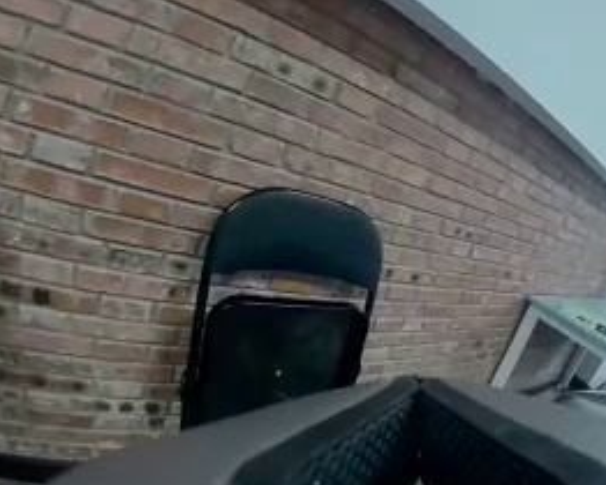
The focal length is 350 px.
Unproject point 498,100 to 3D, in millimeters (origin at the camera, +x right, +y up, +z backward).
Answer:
(579, 443, -895)

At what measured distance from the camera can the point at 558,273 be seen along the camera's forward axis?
144.0 cm

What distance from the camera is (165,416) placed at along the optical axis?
925mm

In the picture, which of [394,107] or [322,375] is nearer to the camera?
[394,107]

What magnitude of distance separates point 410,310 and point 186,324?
67.2 centimetres

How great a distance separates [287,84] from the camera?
708 millimetres

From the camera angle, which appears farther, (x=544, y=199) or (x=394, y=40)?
(x=544, y=199)

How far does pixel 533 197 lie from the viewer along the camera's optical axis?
1.131 metres

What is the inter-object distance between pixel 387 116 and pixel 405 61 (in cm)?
14.8

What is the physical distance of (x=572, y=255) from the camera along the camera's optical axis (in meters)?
1.434

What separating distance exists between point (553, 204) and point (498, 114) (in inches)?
23.20

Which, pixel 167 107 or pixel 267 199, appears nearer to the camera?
pixel 167 107

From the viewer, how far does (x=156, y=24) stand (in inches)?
23.13

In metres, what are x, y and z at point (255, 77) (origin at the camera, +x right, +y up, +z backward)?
(-0.108, 0.329, -0.682)

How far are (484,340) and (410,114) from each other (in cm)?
108.1

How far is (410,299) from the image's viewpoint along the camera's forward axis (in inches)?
42.64

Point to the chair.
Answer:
(285,310)

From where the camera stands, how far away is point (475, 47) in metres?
0.651
